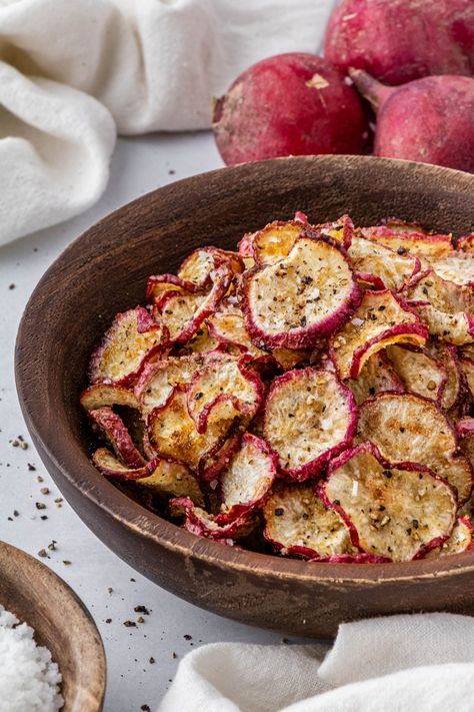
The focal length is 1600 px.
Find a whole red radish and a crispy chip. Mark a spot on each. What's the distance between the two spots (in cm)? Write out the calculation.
Whole red radish: at (289, 111), depth ≈ 56.5 cm
Crispy chip: at (390, 504), depth ≈ 41.3 cm
Difference across the image ≈ 12.6 cm
Depth difference = 56.5 − 41.3 = 15.2 cm
Total distance = √(difference across the image² + depth difference²) = √(12.6² + 15.2²) = 19.7 cm
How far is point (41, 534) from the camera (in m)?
0.479
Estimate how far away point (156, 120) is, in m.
0.640
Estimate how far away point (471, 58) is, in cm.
57.8
